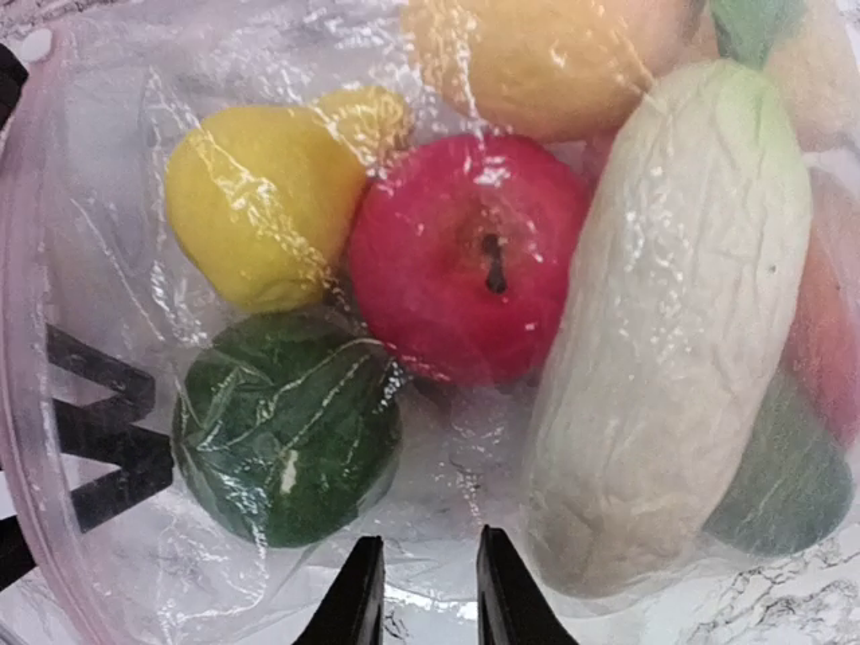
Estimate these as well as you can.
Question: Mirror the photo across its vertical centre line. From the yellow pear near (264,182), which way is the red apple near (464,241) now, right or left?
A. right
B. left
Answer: B

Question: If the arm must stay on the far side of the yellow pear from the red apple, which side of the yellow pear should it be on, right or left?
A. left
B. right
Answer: A

